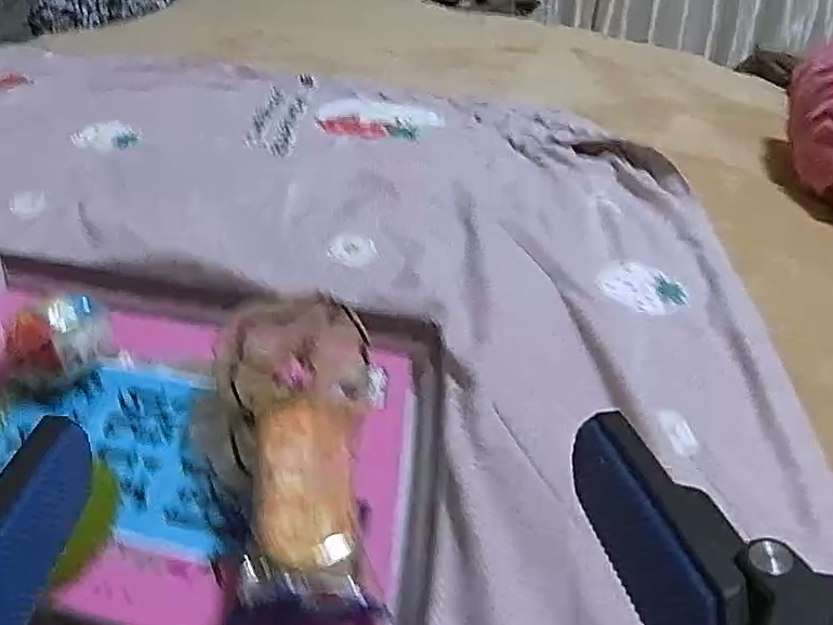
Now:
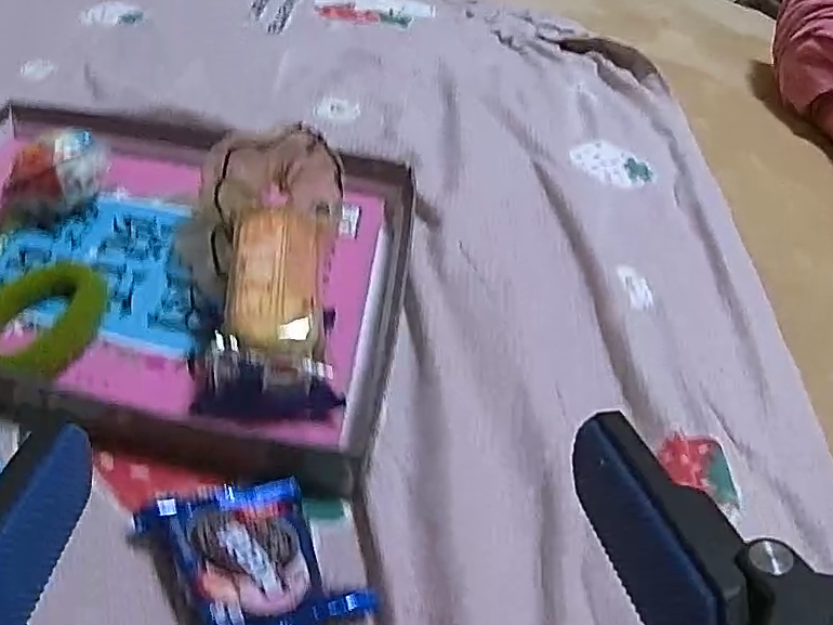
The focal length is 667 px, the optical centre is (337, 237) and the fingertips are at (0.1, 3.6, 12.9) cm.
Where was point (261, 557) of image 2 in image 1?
out of view
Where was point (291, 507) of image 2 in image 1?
out of view
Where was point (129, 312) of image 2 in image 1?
[144, 507]
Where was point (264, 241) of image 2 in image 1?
[292, 443]
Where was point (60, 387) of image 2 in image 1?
[75, 599]
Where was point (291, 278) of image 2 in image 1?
[324, 486]
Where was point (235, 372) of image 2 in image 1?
[270, 594]
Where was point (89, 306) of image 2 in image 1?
[99, 500]
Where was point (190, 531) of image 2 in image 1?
out of view
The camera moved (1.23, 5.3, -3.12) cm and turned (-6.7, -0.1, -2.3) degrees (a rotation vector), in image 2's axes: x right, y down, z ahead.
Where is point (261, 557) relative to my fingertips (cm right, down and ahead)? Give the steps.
Match in image 1: out of view, so can't triangulate
Estimated depth ≈ 22.2 cm
Right of the camera ≈ -2.8 cm
Down from the camera ≈ 11.7 cm
Offset = (right, down, depth) - fingertips = (-2.8, 11.7, 22.2) - (0.1, 3.6, 12.9) = (-2.9, 8.1, 9.3) cm
If I closed now, would that point be between the fingertips? no
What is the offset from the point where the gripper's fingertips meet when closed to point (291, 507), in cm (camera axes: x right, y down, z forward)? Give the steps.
Match in image 1: out of view, so can't triangulate
Estimated depth ≈ 24.8 cm
Right of the camera ≈ -1.8 cm
Down from the camera ≈ 10.7 cm
Offset = (right, down, depth) - fingertips = (-1.8, 10.7, 24.8) - (0.1, 3.6, 12.9) = (-1.9, 7.1, 11.9) cm
If I closed now, would that point be between the fingertips? no
